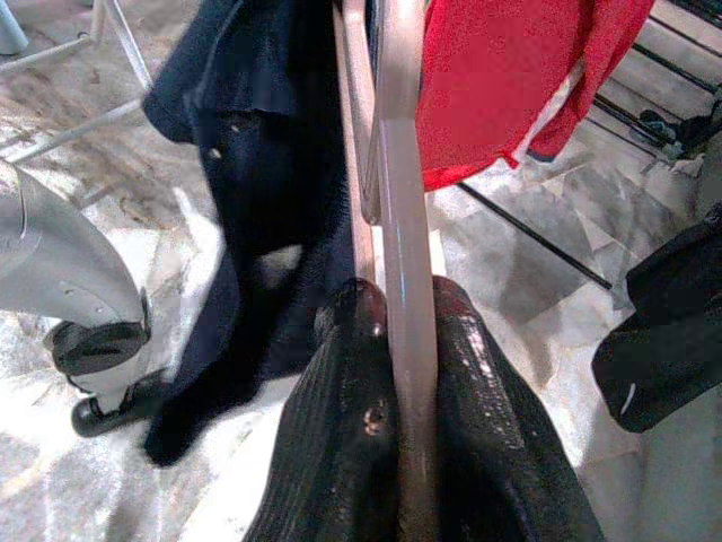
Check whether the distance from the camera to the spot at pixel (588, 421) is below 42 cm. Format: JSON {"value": false}
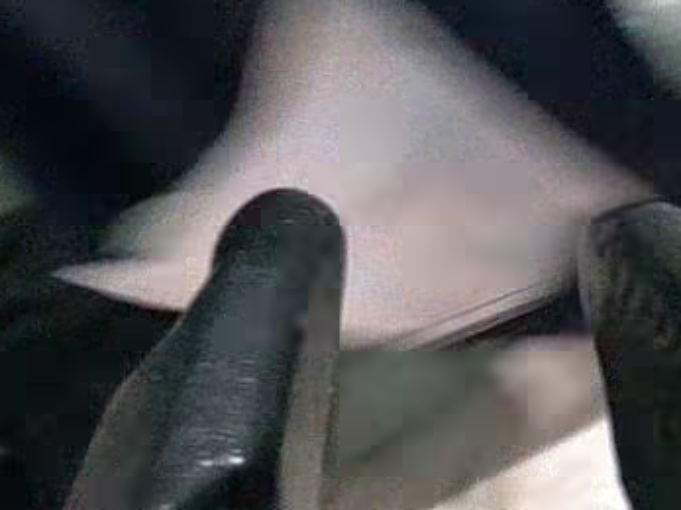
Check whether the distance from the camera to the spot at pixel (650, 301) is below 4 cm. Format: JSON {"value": false}
